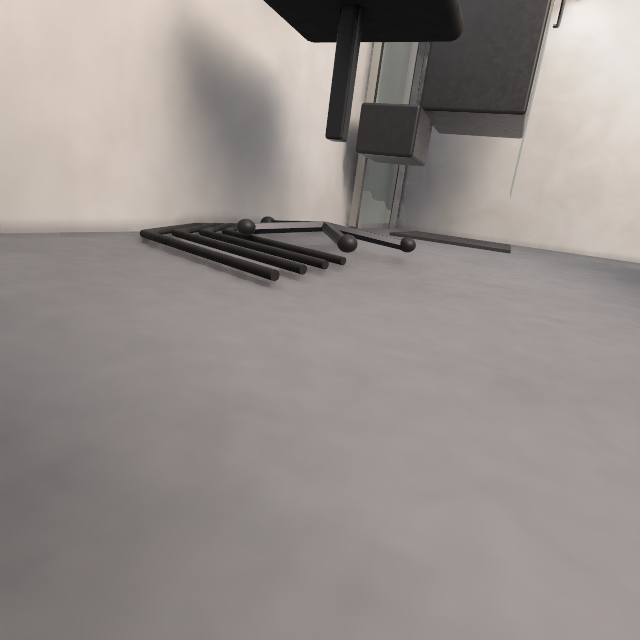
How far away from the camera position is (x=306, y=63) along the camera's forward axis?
2068mm

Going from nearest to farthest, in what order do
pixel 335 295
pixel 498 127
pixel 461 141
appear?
1. pixel 335 295
2. pixel 498 127
3. pixel 461 141

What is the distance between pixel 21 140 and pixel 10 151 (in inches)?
1.46

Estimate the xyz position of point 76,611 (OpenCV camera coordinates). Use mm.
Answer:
(-91, 109, 165)

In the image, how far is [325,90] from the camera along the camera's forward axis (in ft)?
7.58

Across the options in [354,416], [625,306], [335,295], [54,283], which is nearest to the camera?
[354,416]

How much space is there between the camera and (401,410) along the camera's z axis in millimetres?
367

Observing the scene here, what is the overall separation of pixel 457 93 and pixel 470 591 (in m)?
2.94

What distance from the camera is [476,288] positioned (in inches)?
42.92

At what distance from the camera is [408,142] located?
248.4cm

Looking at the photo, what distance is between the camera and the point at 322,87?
89.40 inches

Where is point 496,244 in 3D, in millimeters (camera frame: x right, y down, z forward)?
(1262, -540, 3150)

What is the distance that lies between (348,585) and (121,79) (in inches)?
53.72

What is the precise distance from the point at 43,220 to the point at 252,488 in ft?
3.58

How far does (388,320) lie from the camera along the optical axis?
0.66 meters

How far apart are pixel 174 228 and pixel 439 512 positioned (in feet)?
4.14

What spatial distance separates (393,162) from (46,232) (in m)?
2.27

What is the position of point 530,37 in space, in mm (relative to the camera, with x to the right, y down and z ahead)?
(1164, -1563, 2437)

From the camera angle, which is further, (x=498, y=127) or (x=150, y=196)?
(x=498, y=127)

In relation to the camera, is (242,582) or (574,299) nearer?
(242,582)

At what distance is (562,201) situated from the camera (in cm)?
375.2

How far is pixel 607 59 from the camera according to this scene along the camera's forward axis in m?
3.45

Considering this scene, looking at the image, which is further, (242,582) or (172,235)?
(172,235)
